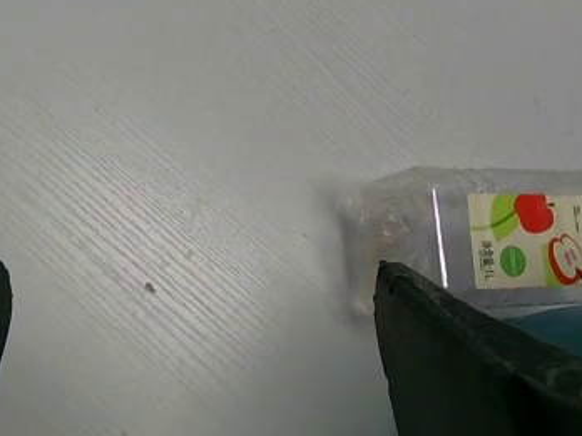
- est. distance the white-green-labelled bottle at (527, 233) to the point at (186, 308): 190 mm
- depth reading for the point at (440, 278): 351 mm
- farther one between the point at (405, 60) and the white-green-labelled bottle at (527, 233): the point at (405, 60)
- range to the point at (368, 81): 439 mm
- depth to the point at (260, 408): 378 mm
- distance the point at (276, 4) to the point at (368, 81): 79 mm
